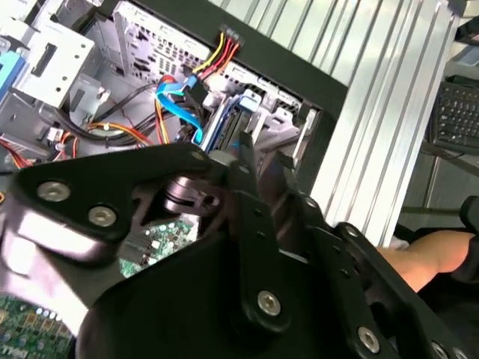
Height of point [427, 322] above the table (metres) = 0.34
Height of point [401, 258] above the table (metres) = 0.04
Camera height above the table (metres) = 0.41
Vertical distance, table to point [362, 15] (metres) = 0.00
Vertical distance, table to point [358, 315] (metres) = 0.35
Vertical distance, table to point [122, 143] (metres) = 0.05
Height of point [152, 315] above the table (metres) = 0.35
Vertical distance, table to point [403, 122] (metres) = 0.00
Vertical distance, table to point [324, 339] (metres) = 0.35
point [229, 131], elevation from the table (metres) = 0.15
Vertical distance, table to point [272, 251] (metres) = 0.34
